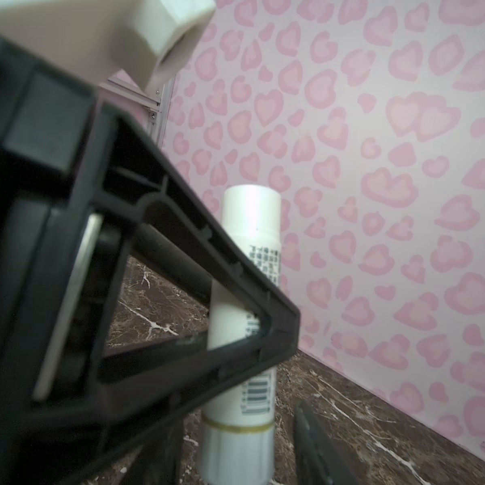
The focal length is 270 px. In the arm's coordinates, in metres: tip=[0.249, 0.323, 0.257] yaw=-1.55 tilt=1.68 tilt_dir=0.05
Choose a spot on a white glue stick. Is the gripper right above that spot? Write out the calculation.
White glue stick: at (238, 416)
Spot straight below the gripper: (234, 399)
Error right in the image ≈ 0.000 m
Error up in the image ≈ -0.011 m
Image right, in the arm's axes = (cos(yaw), sin(yaw)) = (cos(-1.55), sin(-1.55)) = (0.021, -1.000)
Image up, in the arm's axes = (-sin(yaw), cos(yaw)) = (1.000, 0.021)
Move = error right × image right + error up × image up = 0.000 × (0.021, -1.000) + (-0.011) × (1.000, 0.021) = (-0.011, 0.000) m
Target = tip + move = (0.249, 0.323) + (-0.011, 0.000) = (0.238, 0.323) m
Length of the move = √((-0.011)² + 0.000²) = 0.011 m
Lined up (within 0.02 m)? 0.011 < 0.02, so yes
